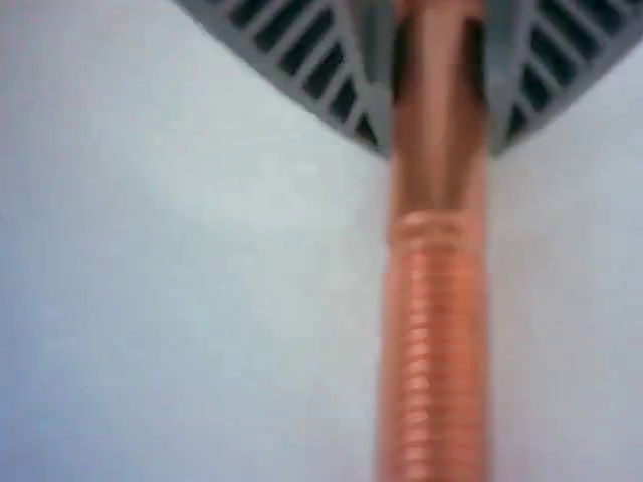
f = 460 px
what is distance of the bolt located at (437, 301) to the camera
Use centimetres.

about 8.7 centimetres

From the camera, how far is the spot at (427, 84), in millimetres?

about 85 millimetres

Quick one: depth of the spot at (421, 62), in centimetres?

about 8.6 centimetres

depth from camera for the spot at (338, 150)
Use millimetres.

about 104 millimetres

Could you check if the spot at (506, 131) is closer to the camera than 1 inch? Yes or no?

no

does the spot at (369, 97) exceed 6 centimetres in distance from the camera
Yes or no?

yes

